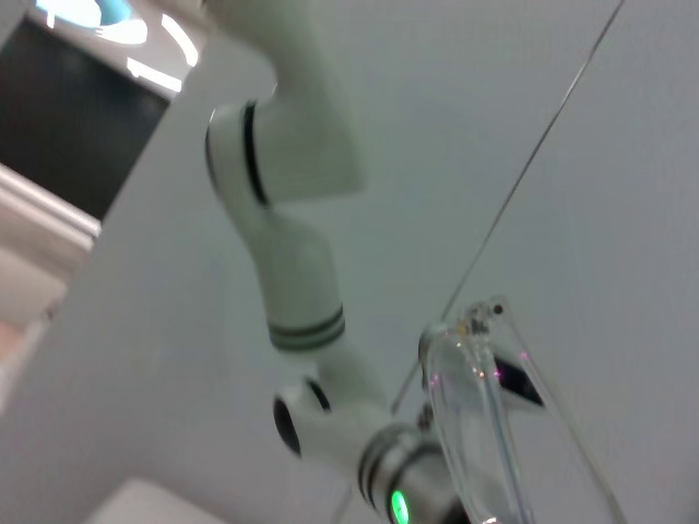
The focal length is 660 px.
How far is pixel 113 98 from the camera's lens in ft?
12.921

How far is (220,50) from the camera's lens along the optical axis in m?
0.741

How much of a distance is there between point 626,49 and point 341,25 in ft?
1.085

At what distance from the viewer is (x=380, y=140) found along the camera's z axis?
74.6cm

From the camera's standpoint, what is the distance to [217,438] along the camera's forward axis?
2.380ft

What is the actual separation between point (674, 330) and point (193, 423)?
547 millimetres

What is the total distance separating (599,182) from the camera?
2.495ft

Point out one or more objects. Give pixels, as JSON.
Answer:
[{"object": "clear glasses", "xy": [471, 426]}]

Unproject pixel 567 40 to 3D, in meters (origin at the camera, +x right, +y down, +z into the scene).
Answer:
(0.242, -0.257, 0.768)

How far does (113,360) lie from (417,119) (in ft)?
1.409

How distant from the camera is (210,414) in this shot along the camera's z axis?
2.380 ft

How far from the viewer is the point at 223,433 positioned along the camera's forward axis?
28.57 inches

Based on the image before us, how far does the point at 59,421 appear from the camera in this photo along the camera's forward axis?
28.30 inches

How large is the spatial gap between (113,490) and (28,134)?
380.2 centimetres

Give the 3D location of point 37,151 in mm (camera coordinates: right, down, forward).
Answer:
(-1897, -670, 3967)
